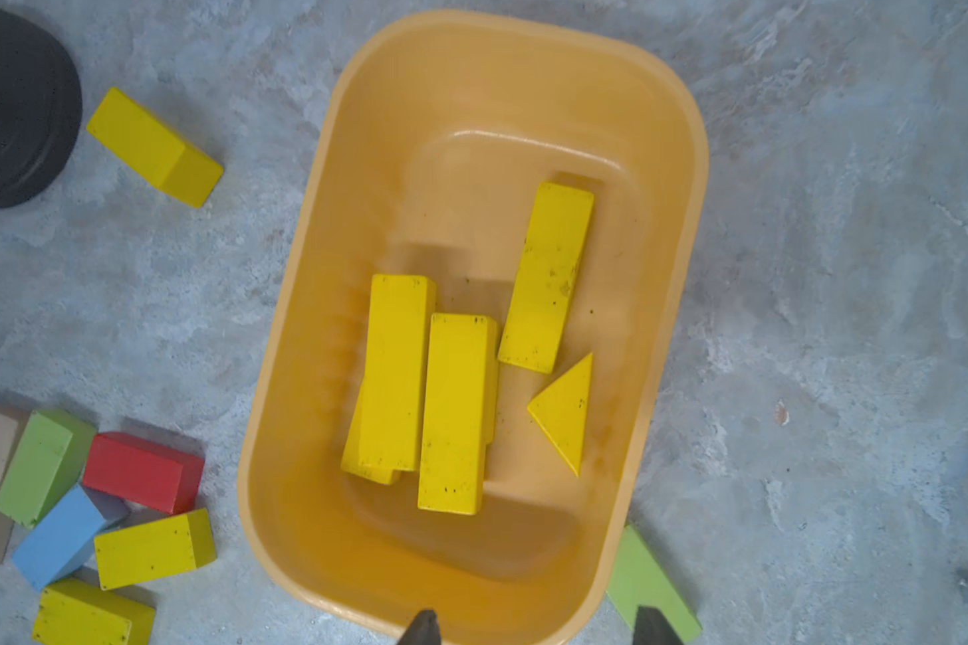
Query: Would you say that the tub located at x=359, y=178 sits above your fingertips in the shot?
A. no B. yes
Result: B. yes
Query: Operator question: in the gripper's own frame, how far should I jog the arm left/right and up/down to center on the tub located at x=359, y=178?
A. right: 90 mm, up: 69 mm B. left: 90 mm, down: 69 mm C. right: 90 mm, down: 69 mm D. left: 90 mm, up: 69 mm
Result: D. left: 90 mm, up: 69 mm
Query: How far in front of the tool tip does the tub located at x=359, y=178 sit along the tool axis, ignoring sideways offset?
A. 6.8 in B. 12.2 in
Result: A. 6.8 in
